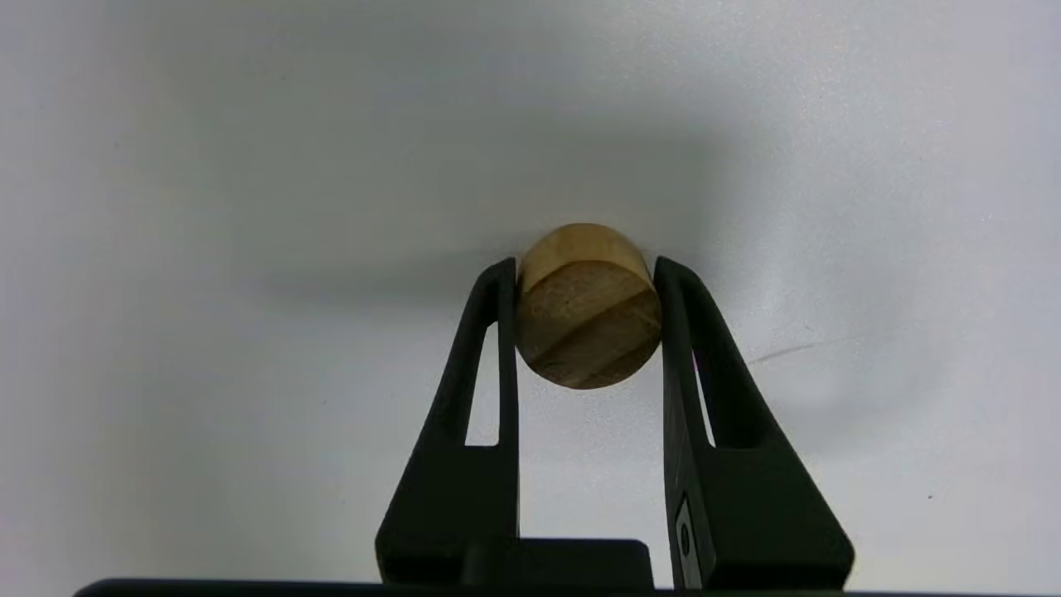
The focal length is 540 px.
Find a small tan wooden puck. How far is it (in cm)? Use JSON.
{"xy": [589, 314], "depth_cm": 10.9}
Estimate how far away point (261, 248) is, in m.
0.128
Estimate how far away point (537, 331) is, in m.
0.111
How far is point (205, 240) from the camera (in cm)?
12.7
